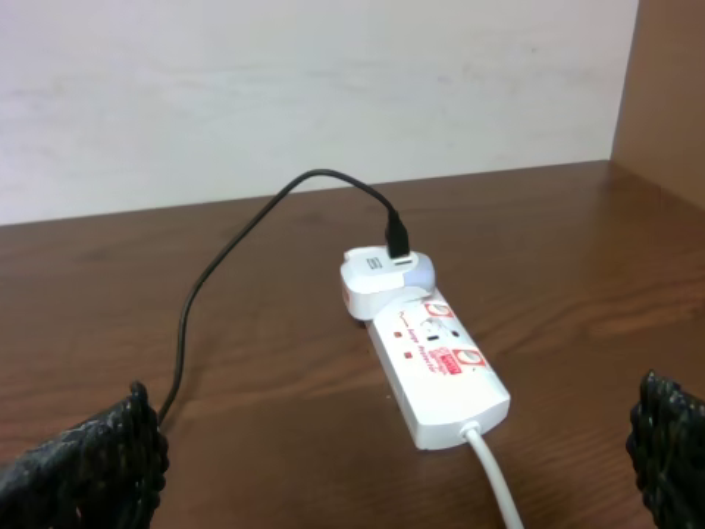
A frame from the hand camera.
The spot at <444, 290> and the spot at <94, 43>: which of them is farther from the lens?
The spot at <94, 43>.
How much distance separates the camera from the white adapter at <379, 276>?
0.344 m.
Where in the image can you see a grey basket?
This image doesn't seem to have a grey basket in it.
